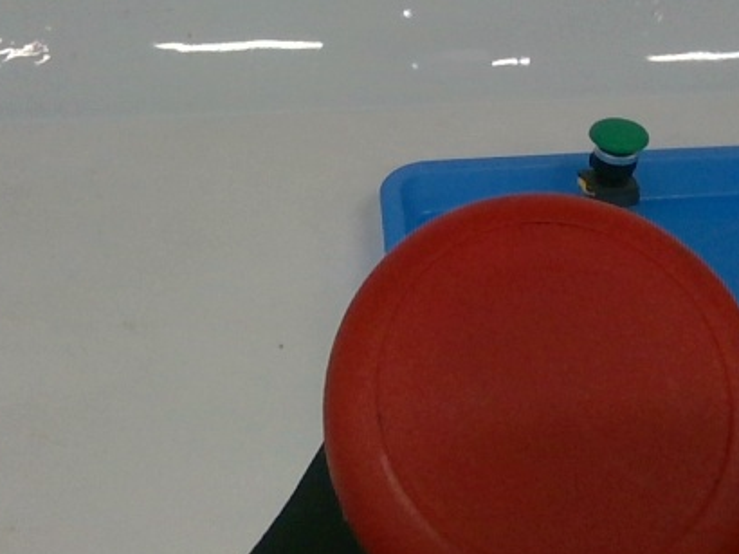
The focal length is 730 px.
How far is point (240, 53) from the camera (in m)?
0.628
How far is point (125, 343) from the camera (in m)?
0.415
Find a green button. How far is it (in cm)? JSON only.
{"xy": [617, 136], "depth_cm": 46.9}
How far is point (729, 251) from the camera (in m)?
0.493
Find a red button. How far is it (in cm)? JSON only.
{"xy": [552, 432], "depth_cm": 5.9}
